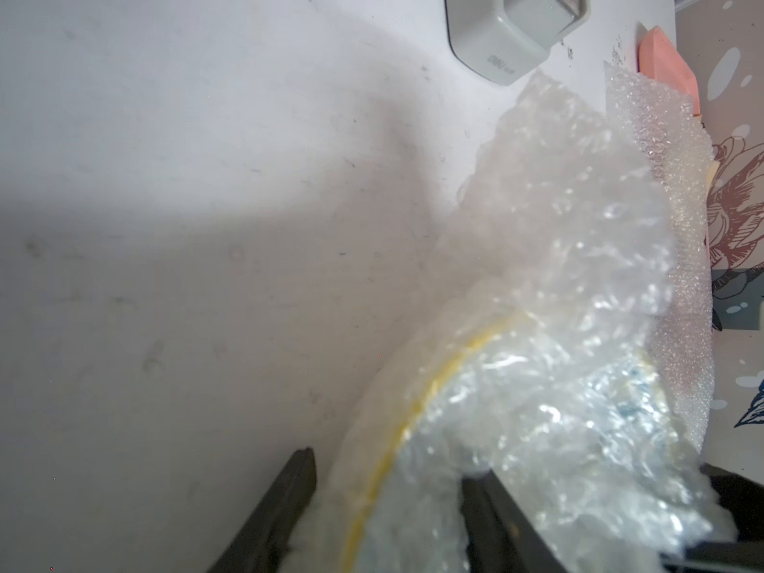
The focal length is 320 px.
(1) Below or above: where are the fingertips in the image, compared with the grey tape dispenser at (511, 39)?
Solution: Below.
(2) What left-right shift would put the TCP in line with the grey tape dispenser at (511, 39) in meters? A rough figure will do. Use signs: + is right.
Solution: 0.06
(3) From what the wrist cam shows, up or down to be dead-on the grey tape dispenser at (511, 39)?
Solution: up
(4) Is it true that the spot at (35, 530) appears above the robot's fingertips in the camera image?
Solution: No.
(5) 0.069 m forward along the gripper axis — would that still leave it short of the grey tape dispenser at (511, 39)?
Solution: Yes.
